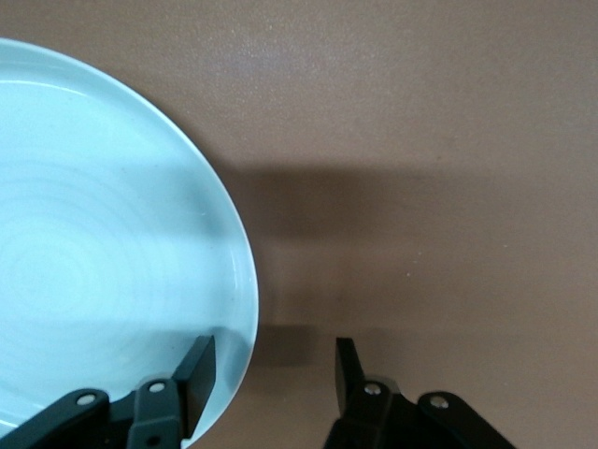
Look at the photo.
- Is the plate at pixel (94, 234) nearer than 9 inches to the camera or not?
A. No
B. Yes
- B. Yes
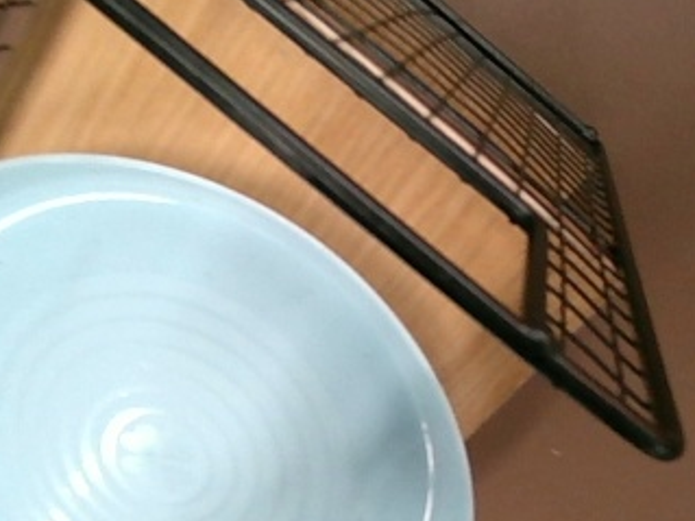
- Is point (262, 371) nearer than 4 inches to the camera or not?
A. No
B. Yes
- A. No
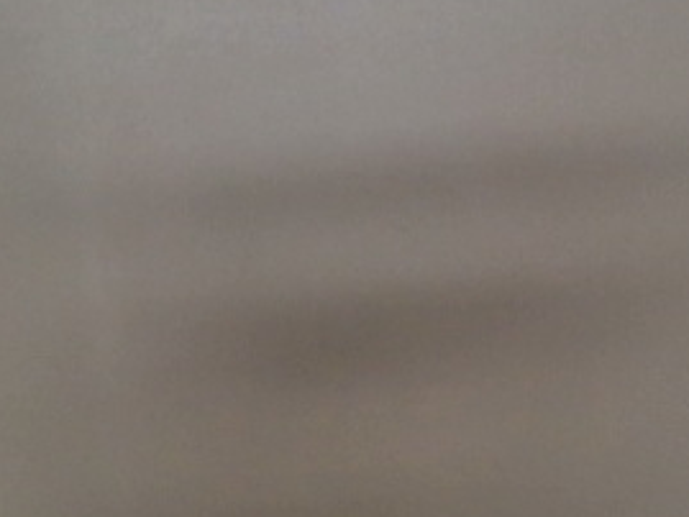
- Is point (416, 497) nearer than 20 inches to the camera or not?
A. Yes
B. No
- B. No
